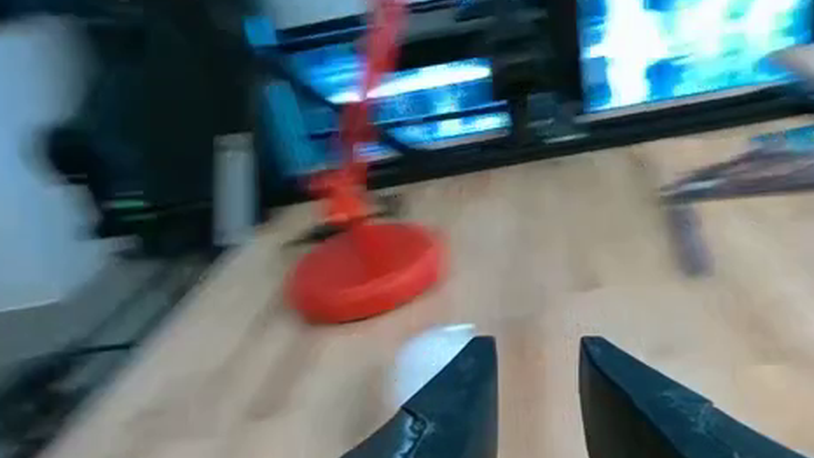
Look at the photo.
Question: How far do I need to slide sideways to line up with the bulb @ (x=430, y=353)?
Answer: left 53 mm

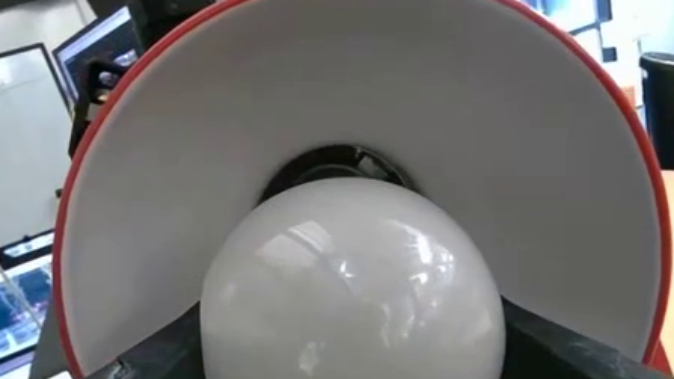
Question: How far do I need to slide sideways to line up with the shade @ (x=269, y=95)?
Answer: left 19 mm

